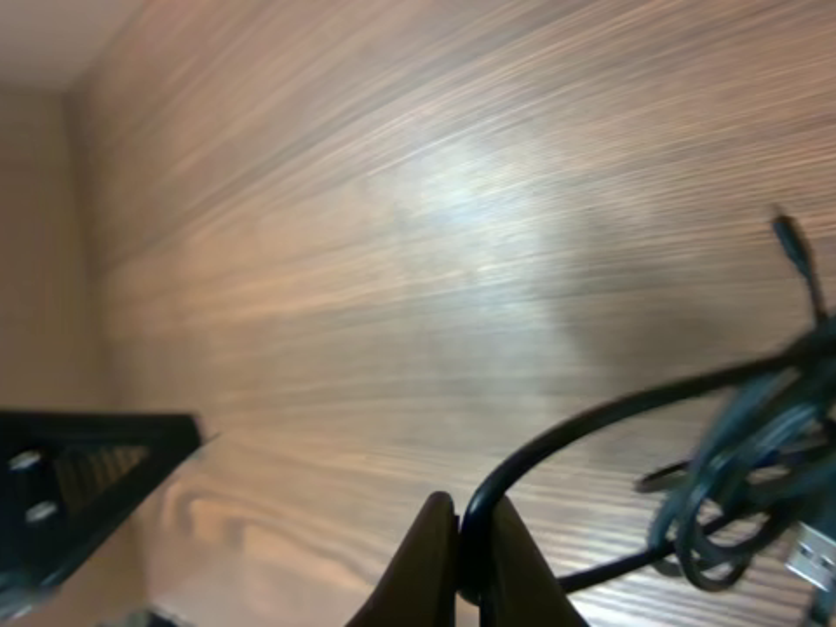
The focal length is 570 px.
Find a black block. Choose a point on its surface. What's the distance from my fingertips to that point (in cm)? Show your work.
Where the fingertips would meet: at (470, 519), depth ≈ 9.5 cm
Black block: at (51, 497), depth ≈ 21.1 cm
Forward = object depth - fingertip depth = 21.1 - 9.5 = 11.6 cm
Right of the fingertips ≈ -15.8 cm
Down from the fingertips ≈ 3.5 cm
Total distance = sqrt(forward^2 + right^2 + down^2) = sqrt(11.6^2 + (-15.8)^2 + 3.5^2) = 19.9 cm
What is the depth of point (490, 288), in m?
0.40
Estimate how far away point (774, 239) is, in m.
0.28
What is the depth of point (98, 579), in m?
0.82
